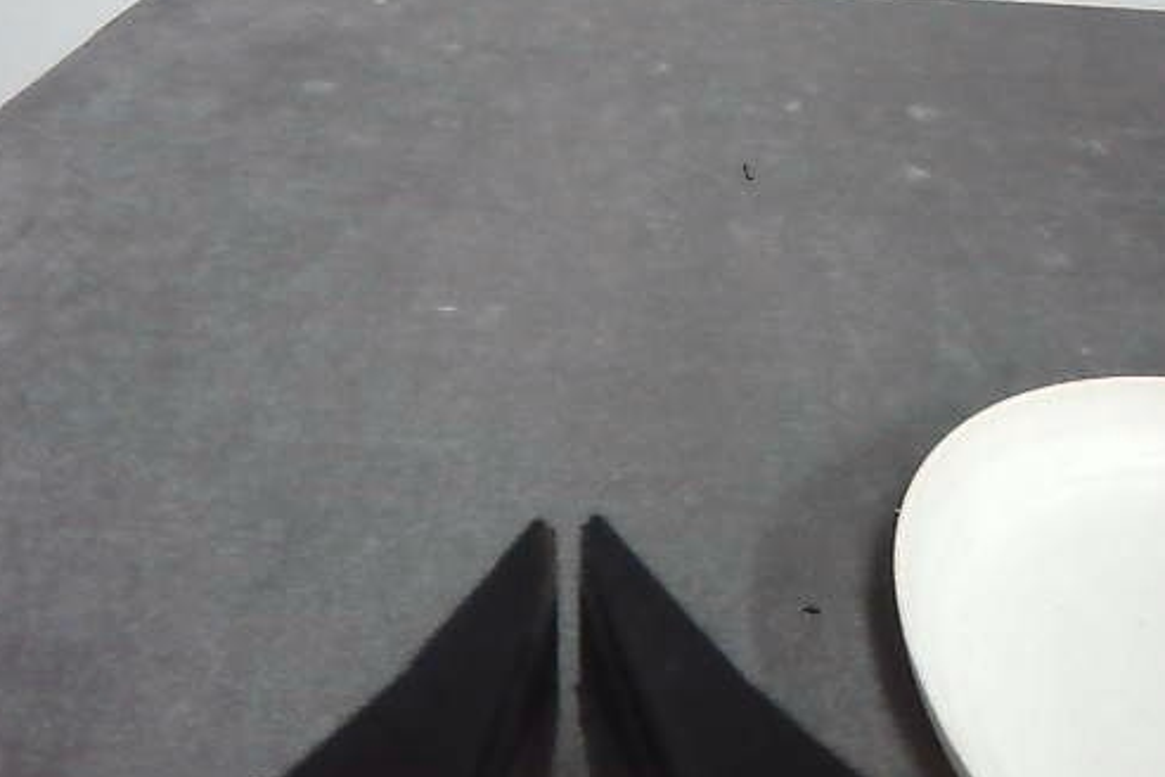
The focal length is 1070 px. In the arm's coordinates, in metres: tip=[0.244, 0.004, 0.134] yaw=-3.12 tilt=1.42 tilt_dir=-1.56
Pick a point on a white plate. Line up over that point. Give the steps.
White plate: at (1102, 541)
Going straight down, the gripper lands: below the picture
Error right in the picture ≈ 0.150 m
Error up in the picture ≈ 0.133 m
Picture right, in the arm's axes = (cos(yaw), sin(yaw)) = (cos(-3.12), sin(-3.12)) = (-1.000, -0.022)
Picture up, in the arm's axes = (-sin(yaw), cos(yaw)) = (0.022, -1.000)
Move = error right × picture right + error up × picture up = 0.150 × (-1.000, -0.022) + 0.133 × (0.022, -1.000) = (-0.147, -0.136) m
Goal = tip + move = (0.244, 0.004) + (-0.147, -0.136) = (0.097, -0.132) m
Distance to move = √((-0.147)² + (-0.136)²) = 0.200 m
Lined up already (within 0.02 m)? 0.200 ≥ 0.02, so no
